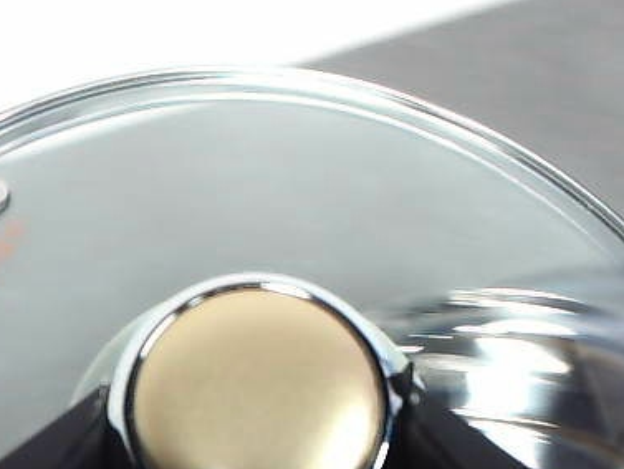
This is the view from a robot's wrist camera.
Q: how much further back is the surface at 232,2 compared to the surface at 542,314
Use millimeters. Just the number.
A: 536
Q: What is the depth value of the surface at 76,80 in millimeters? Just the number.
A: 707
Q: Out of the surface at 295,360 and the surface at 457,406, which one is the farther away?
A: surface at 457,406
